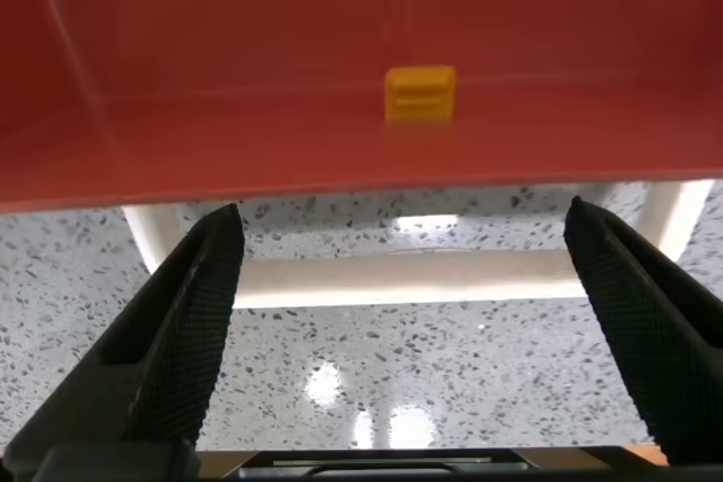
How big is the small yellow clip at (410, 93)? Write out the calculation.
True size ≈ 1.5 cm
Edge pixels: (384, 93), (454, 93)
Apparent size = 454 − 384 = 70 px
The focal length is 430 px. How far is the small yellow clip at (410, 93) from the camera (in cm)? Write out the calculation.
Depth = focal length × true size ÷ apparent size = 430 × 1.5 ÷ 70 = 9.2 cm
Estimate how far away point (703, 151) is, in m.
0.075
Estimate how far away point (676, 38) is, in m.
0.119
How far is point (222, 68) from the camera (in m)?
0.123
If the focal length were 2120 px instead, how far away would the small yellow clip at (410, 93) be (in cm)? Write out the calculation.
Depth = focal length × true size ÷ apparent size = 2120 × 1.5 ÷ 70 = 45.4 cm
